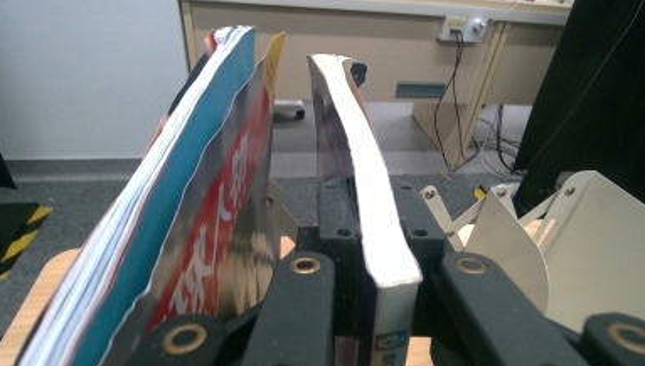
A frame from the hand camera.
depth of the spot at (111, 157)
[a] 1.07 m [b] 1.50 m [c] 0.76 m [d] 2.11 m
b
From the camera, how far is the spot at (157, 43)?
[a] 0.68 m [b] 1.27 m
b
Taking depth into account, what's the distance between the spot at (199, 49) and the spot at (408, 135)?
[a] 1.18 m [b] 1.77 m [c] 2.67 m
a
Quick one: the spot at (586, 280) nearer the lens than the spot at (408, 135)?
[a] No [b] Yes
b
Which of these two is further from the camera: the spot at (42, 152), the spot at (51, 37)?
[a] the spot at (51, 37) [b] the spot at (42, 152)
b
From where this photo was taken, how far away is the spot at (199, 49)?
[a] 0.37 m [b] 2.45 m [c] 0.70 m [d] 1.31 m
d
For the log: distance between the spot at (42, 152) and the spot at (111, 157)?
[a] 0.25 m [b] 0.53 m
a
